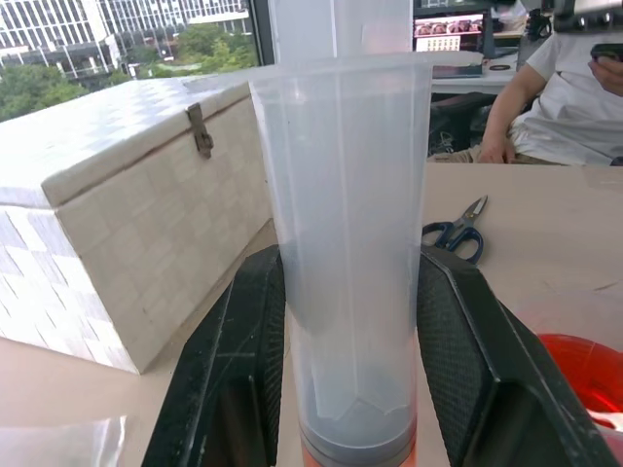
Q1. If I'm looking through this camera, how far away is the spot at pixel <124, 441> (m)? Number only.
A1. 0.271

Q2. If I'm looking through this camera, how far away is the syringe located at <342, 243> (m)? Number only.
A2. 0.081

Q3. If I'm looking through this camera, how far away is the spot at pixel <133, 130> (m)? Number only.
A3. 0.291

